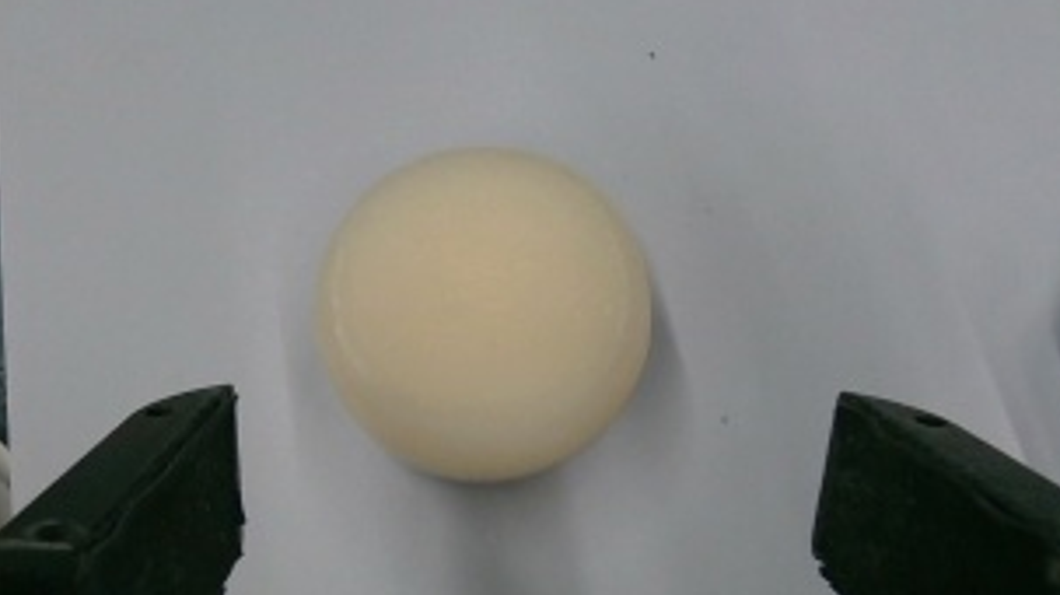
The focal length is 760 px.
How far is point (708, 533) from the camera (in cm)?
16.3
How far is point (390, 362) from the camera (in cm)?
13.7
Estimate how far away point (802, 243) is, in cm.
18.1
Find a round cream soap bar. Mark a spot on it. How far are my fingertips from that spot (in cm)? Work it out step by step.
Where the fingertips would meet: pixel (513, 414), depth ≈ 11.2 cm
Round cream soap bar: pixel (484, 327), depth ≈ 13.8 cm
Ahead = object depth - fingertip depth = 13.8 - 11.2 = 2.6 cm
Right of the fingertips ≈ -0.3 cm
Down from the fingertips ≈ -1.4 cm
Distance = sqrt(ahead^2 + right^2 + down^2) = sqrt(2.6^2 + (-0.3)^2 + (-1.4)^2) = 3.0 cm
